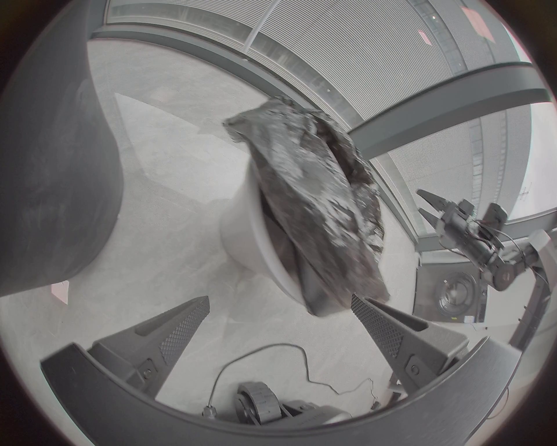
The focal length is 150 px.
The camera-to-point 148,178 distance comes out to 249 millimetres.
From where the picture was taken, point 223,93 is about 360 millimetres away.
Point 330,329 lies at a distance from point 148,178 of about 694 millimetres.
